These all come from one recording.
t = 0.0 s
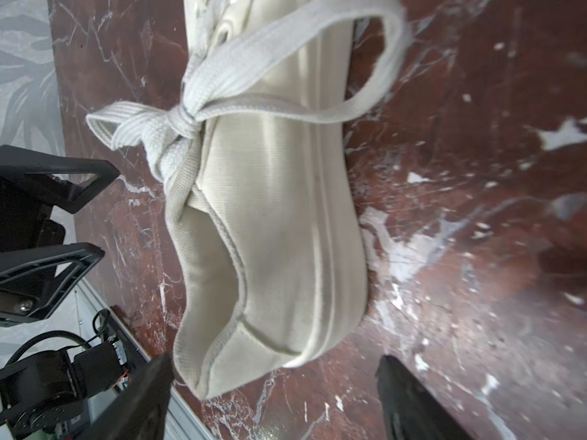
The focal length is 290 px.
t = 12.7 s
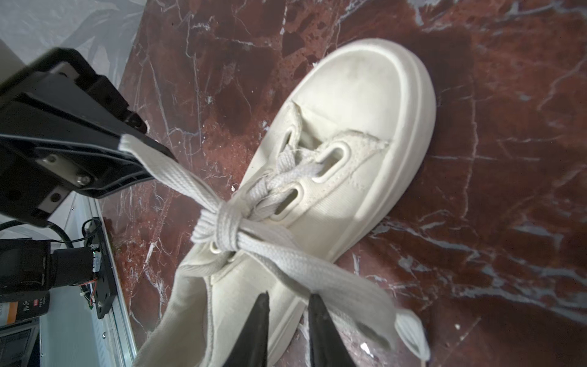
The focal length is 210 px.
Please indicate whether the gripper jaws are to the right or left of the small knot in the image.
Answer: right
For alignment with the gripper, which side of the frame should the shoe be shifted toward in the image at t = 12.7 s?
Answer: left
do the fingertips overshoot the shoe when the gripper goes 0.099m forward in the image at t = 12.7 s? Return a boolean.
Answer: true
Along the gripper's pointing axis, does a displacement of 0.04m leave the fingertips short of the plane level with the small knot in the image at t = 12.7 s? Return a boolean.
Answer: false
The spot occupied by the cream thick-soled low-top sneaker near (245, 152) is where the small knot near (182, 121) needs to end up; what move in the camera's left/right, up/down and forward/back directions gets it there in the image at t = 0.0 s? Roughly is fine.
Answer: right: 0.03m / down: 0.01m / back: 0.00m
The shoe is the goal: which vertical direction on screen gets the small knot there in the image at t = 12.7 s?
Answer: up
